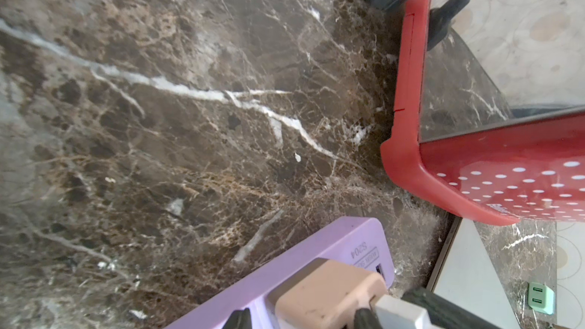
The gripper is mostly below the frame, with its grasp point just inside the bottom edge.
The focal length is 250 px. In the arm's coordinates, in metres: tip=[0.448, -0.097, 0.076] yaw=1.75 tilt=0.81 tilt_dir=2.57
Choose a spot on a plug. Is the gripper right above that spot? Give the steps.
Plug: pixel (314, 305)
Spot straight below the gripper: (276, 307)
Error right in the image ≈ 0.011 m
Error up in the image ≈ 0.002 m
Image right, in the arm's axes = (cos(yaw), sin(yaw)) = (cos(1.75), sin(1.75)) = (-0.178, 0.984)
Image up, in the arm's axes = (-sin(yaw), cos(yaw)) = (-0.984, -0.178)
Move = error right × image right + error up × image up = 0.011 × (-0.178, 0.984) + 0.002 × (-0.984, -0.178) = (-0.004, 0.010) m
Target = tip + move = (0.448, -0.097) + (-0.004, 0.010) = (0.444, -0.087) m
Length of the move = √((-0.004)² + 0.010²) = 0.011 m
Lined up (within 0.02 m)? 0.011 < 0.02, so yes
